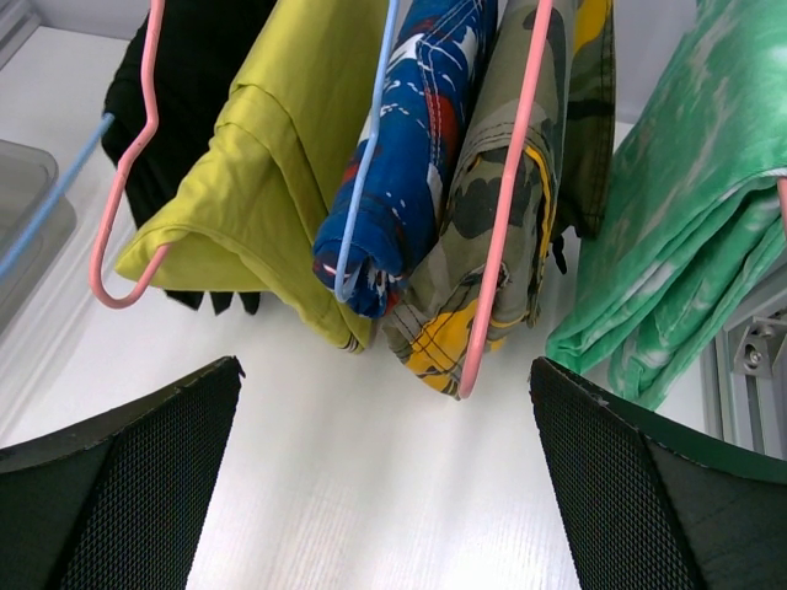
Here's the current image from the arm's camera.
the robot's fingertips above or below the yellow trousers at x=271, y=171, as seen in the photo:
Below
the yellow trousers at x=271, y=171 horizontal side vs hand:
Left
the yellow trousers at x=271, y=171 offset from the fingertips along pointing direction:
0.142 meters
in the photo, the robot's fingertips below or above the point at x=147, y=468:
Above
